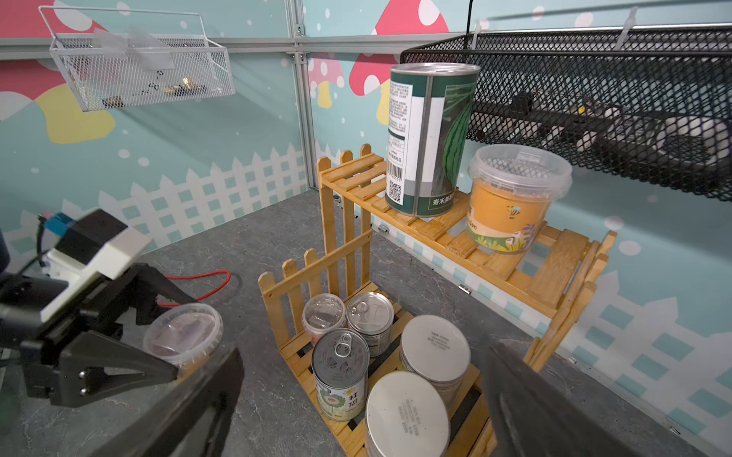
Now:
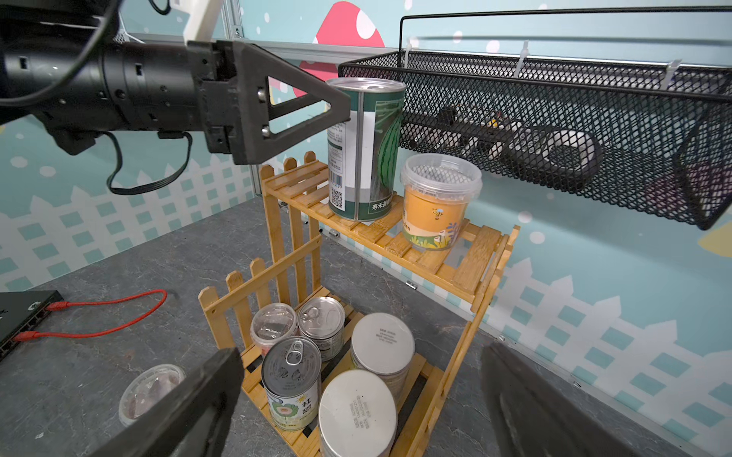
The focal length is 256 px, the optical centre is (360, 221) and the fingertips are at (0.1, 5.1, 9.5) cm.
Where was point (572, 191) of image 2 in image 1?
[699, 192]
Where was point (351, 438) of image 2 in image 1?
[399, 443]
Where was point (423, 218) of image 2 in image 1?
[495, 217]
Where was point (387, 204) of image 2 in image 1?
[449, 200]
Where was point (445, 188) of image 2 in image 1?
[526, 182]
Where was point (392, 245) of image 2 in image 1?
[455, 244]
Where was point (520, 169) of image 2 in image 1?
[622, 163]
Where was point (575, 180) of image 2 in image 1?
[705, 178]
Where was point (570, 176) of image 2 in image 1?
[698, 172]
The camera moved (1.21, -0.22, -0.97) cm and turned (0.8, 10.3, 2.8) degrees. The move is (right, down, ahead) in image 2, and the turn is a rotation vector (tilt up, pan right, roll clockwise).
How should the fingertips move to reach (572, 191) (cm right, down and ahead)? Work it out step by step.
In image 1: (699, 192)
Lens distortion: small
With the camera's turn undone = (699, 192) rotated by (-0.8, -10.3, -2.8) degrees = (594, 188)
Shift in x = 594 − 572 = 22 px
Pixels from centre = 594 − 360 = 234 px
Depth = (focal length × move right − pixels from centre × move ahead) ÷ shift = (256 × 1.21 − 234 × (-0.97)) ÷ 22 = (309.76 − (-226.98)) ÷ 22 = 536.74 ÷ 22 = 24.4 cm
Right of the camera ≈ 20.2 cm
Down from the camera ≈ -2.6 cm
From the fingertips = (right, down, depth) − fingertips = (20.2, -2.6, 24.4) − (0.1, 5.1, 9.5) = (20.1, -7.7, 14.9) cm
Between the fingers? no
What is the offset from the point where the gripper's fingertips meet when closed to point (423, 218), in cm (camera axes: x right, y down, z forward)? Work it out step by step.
In image 1: (495, 217)
Lens distortion: small
With the camera's turn undone = (495, 217) rotated by (-0.8, -10.3, -2.8) degrees = (440, 216)
Shift in x = 440 − 423 = 17 px
Pixels from centre = 440 − 360 = 80 px
Depth = (focal length × move right − pixels from centre × move ahead) ÷ shift = (256 × 1.21 − 80 × (-0.97)) ÷ 17 = (309.76 − (-77.6)) ÷ 17 = 387.36 ÷ 17 = 22.8 cm
Right of the camera = (x − centre x) × depth ÷ focal length = (423 − 360) × 22.8 ÷ 256 = 5.6 cm
Down from the camera = (y − centre y) × depth ÷ focal length = (218 − 221) × 22.8 ÷ 256 = -0.3 cm
From the fingertips = (right, down, depth) − fingertips = (5.6, -0.3, 22.8) − (0.1, 5.1, 9.5) = (5.5, -5.4, 13.3) cm
Between the fingers? no
